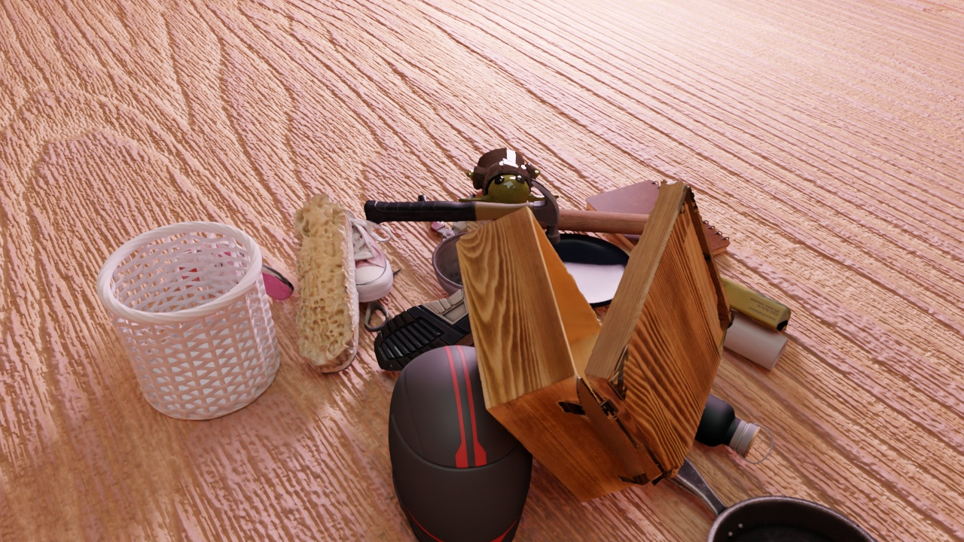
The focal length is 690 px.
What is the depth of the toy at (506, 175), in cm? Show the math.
Edge pixels: (459, 199), (543, 199)
Real span ≈ 15.6 cm
Apparent span = 543 - 459 = 84 px
Distance = focal length × real span / apparent span = 690 × 15.6 / 84 = 128.1 cm
